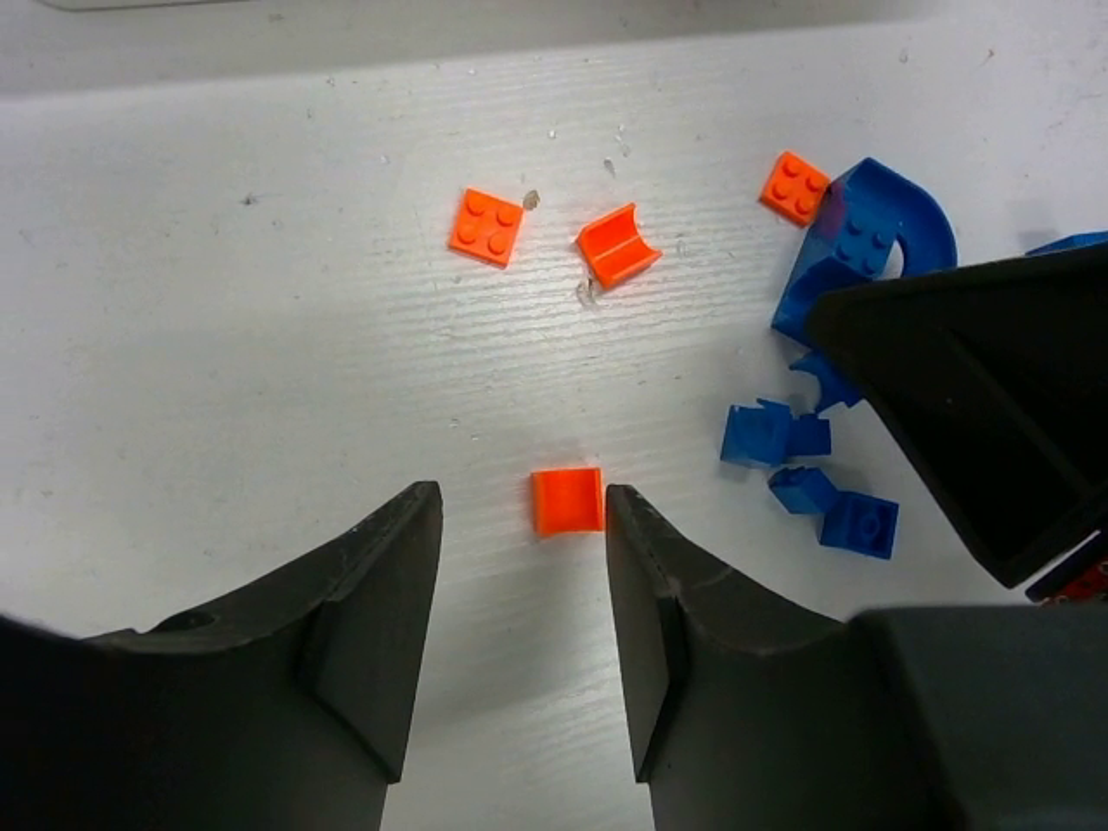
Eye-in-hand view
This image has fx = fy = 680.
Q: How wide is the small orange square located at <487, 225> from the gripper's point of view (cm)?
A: 1.5 cm
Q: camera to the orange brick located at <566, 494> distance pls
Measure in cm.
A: 16.9 cm
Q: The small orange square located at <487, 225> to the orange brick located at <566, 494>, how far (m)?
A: 0.072 m
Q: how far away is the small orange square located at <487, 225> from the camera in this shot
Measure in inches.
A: 6.9 in
